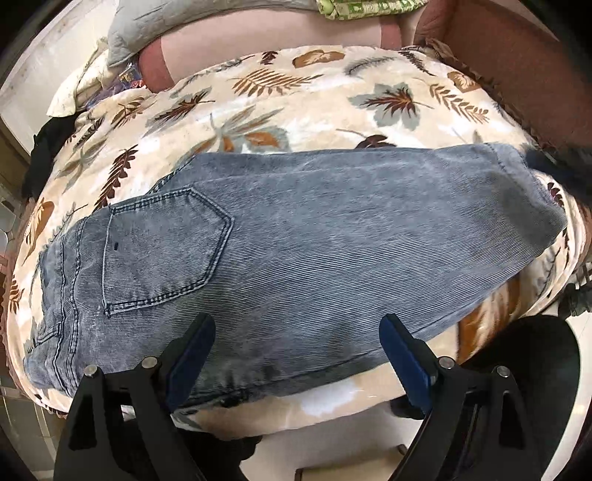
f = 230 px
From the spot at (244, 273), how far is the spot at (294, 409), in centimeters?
It comes to 11.7 cm.
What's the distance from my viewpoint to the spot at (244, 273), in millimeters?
Around 172 mm.
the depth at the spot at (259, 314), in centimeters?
Depth: 15.9 cm.
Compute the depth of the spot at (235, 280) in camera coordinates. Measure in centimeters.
About 16.9 cm.
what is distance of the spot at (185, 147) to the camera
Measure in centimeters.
The spot at (185, 147) sits about 26.8 cm away.
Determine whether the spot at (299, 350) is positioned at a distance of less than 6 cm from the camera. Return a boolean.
False
